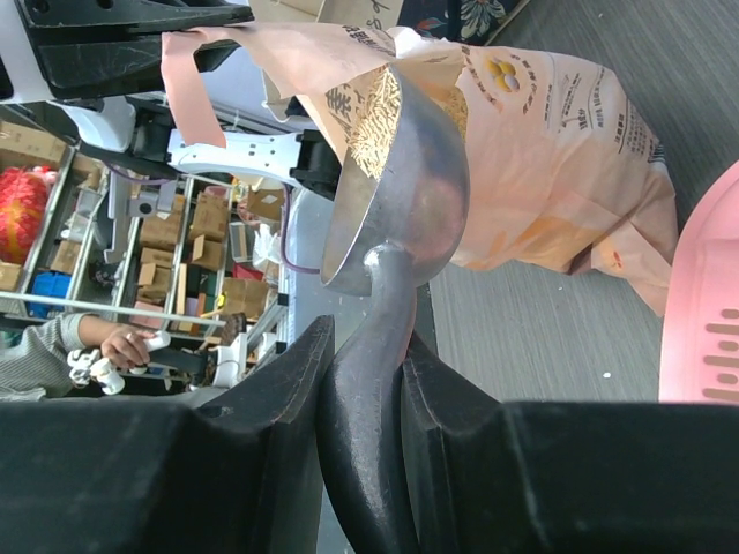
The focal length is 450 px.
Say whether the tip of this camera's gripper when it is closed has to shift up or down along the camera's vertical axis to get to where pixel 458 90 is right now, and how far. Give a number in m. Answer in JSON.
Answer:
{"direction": "up", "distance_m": 0.111}

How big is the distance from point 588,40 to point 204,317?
138.84 inches

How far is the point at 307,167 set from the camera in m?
0.583

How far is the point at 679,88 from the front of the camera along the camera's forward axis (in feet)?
1.033

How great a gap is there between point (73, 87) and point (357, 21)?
0.929ft

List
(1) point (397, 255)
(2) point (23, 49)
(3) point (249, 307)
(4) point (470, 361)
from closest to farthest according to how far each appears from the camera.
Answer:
(1) point (397, 255) → (2) point (23, 49) → (4) point (470, 361) → (3) point (249, 307)

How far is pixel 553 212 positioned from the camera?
0.268m

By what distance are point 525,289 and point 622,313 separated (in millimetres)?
97

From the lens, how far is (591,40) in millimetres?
391

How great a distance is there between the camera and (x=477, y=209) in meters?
0.247

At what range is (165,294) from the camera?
367.2 centimetres

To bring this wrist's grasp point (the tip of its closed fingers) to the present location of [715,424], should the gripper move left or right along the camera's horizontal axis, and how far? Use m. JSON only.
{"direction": "right", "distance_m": 0.029}

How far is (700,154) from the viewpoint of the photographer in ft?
0.964

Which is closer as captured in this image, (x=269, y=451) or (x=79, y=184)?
(x=269, y=451)

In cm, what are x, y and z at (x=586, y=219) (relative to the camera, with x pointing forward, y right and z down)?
(27.6, 13.2, -3.5)

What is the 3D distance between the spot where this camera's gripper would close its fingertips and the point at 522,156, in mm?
150

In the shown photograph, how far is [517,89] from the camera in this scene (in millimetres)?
237

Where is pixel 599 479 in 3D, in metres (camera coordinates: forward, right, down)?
(0.031, 0.016, 0.014)

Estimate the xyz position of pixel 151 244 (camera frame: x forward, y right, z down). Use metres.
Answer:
(3.804, -1.855, -0.274)

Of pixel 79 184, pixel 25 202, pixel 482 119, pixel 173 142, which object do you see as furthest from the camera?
pixel 79 184

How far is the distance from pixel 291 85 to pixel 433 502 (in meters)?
0.222

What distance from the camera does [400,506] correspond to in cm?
8.7

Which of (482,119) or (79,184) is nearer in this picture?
(482,119)

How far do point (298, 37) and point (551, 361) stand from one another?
30.1cm

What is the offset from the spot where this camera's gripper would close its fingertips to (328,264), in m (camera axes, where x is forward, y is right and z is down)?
(0.030, -0.014, -0.023)

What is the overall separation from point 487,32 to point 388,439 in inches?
20.19
